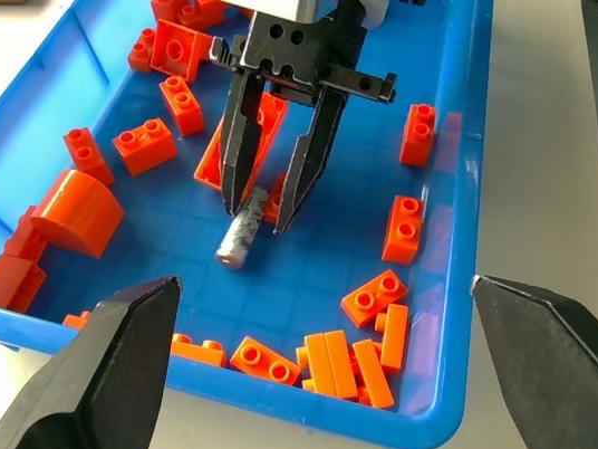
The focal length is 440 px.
Query: For my lab report, what is the width of the orange brick at <385, 289>?
Result: roughly 15 millimetres
Query: Please, the length of the orange brick at <385, 289>?
Result: I'd say 30 millimetres.
Query: I'd like the distance from the camera to the orange brick at <385, 289>.
Result: The orange brick at <385, 289> sits about 204 millimetres away.
Query: how far away is the battery at <233, 248> from the orange brick at <385, 289>
Result: That's roughly 76 millimetres.
